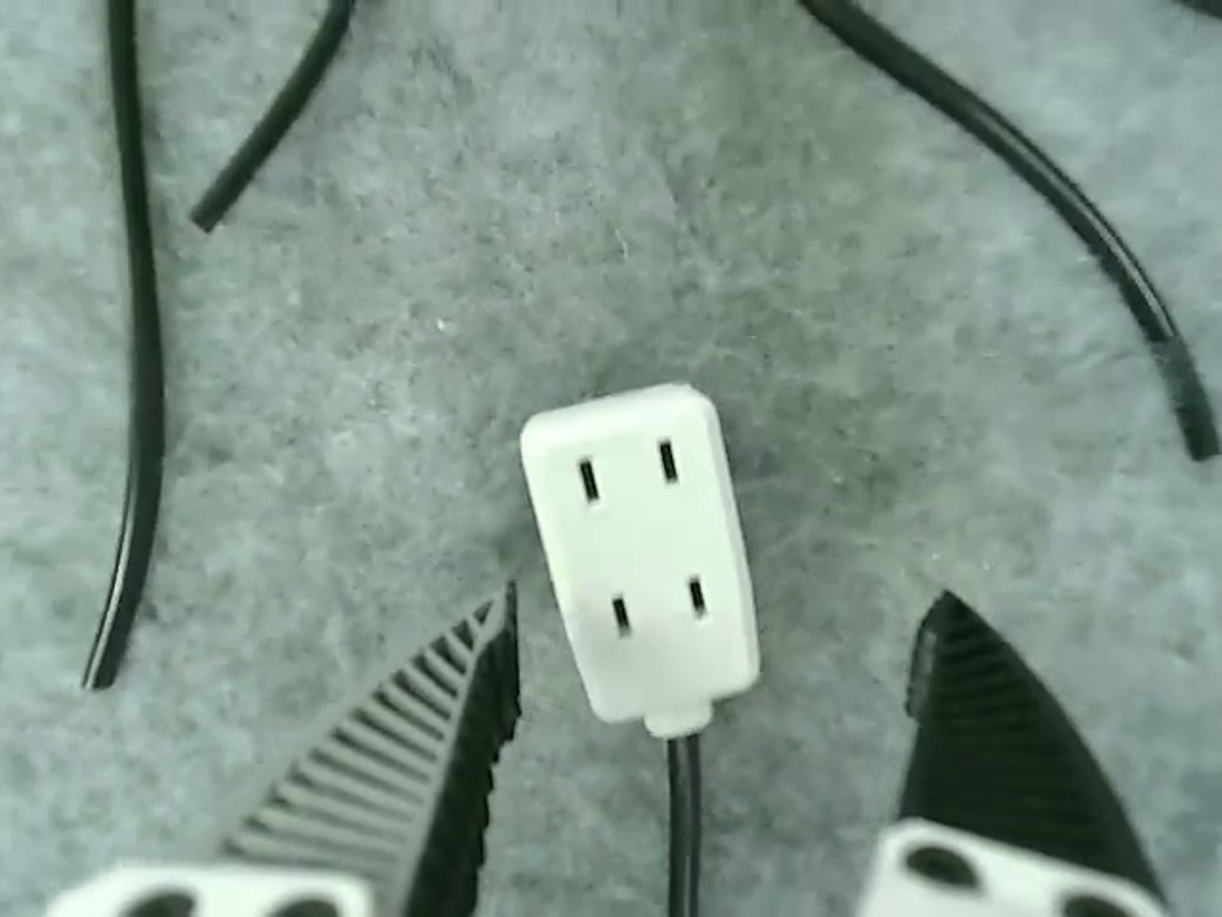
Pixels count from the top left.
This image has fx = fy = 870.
Q1. How wide is the white plastic outlet block, so I know how far to open the claw?
A1. 2.7 cm.

Q2. Length of the white plastic outlet block?
A2. 5.3 cm.

Q3. Quick one: depth of the white plastic outlet block?
A3. 12.1 cm.

